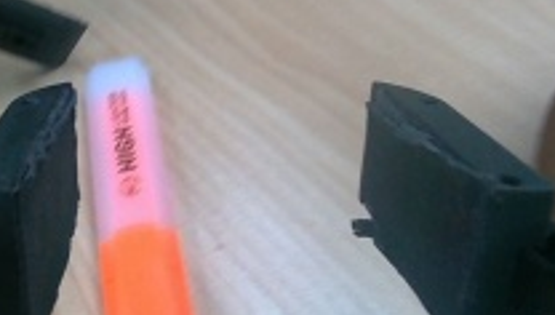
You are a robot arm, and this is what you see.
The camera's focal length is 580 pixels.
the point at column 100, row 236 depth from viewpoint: 6.9 inches
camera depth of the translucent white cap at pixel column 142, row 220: 6.9 inches
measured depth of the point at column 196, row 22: 10.0 inches
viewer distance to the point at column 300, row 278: 7.1 inches
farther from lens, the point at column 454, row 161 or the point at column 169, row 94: the point at column 169, row 94
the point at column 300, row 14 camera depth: 10.1 inches
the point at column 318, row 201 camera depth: 7.7 inches
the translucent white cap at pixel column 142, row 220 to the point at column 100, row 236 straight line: 0.6 inches
